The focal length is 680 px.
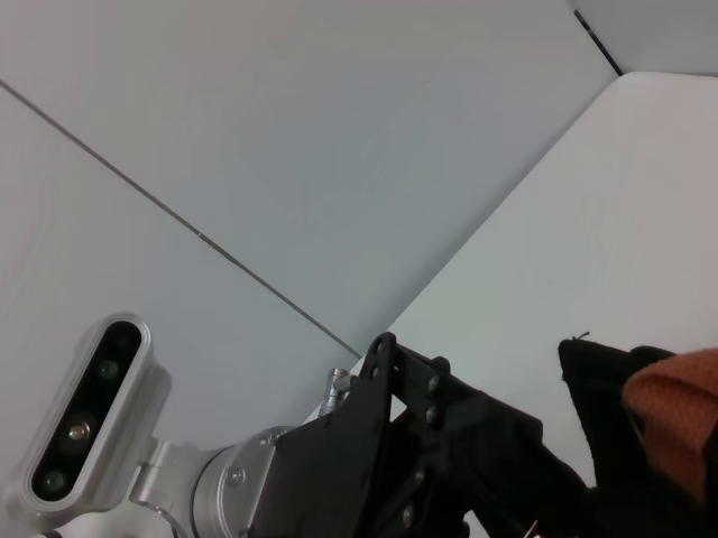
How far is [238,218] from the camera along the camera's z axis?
62.5 centimetres

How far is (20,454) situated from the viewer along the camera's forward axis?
2.106ft

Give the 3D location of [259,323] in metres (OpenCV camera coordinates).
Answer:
(-0.105, 0.052, 0.669)

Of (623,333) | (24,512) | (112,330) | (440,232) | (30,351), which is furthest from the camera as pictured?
(440,232)

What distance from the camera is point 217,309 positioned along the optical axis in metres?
0.65

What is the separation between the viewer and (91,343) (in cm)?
26.8

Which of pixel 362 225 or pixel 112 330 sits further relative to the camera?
pixel 362 225

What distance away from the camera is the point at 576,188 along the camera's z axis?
0.61 meters

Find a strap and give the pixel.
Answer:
[678,404]

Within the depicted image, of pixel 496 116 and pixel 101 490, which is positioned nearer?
pixel 101 490

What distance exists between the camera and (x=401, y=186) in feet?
2.17

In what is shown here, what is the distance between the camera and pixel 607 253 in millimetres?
533

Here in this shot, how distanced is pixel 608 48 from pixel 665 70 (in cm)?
6.2

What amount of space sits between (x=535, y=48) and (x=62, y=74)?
1.375 ft

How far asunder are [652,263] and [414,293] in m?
0.27

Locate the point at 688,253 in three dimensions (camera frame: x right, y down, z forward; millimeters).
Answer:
(224, -12, 477)

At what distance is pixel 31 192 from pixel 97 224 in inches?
2.19

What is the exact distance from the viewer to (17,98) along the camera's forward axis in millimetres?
537
